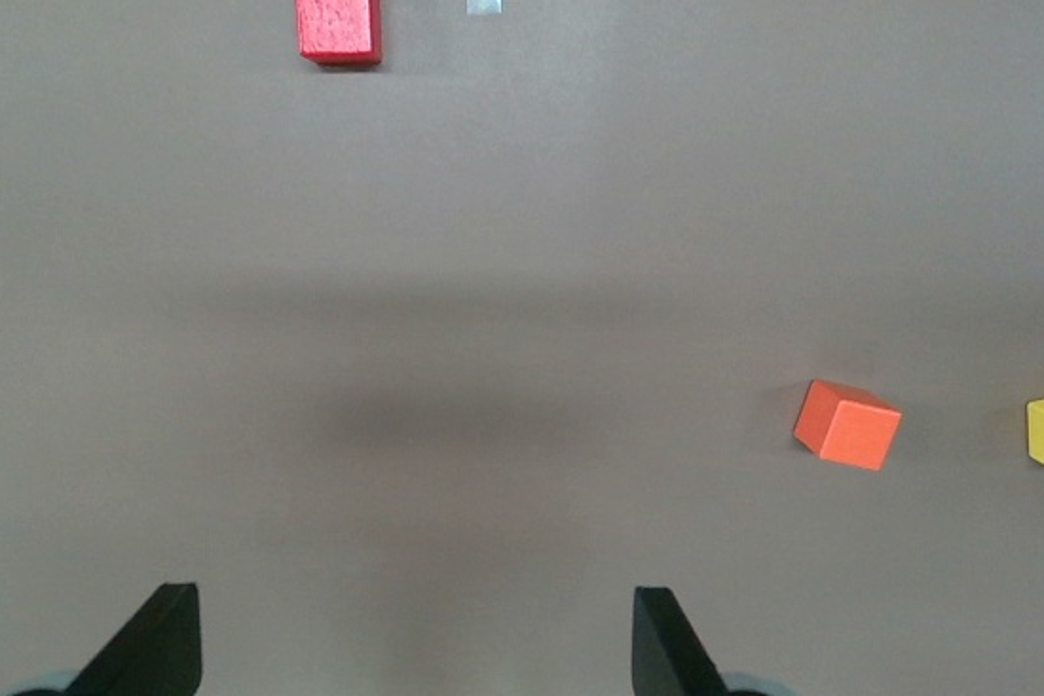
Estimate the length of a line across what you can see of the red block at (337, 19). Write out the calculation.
Physical size ≈ 5.2 cm
Edges: (299, 21), (379, 18)
Size in the image = sqrt((379 - 299)^2 + (21 - 18)^2) = 80 px
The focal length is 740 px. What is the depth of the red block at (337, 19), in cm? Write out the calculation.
Depth = focal length * physical size / size in the image = 740 * 5.2 / 80 = 48.1 cm
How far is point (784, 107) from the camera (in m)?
0.534
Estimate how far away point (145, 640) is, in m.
0.125
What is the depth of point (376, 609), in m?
0.635
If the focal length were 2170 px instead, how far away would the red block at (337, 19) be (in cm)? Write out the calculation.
Depth = focal length * physical size / size in the image = 2170 * 5.2 / 80 = 141.1 cm
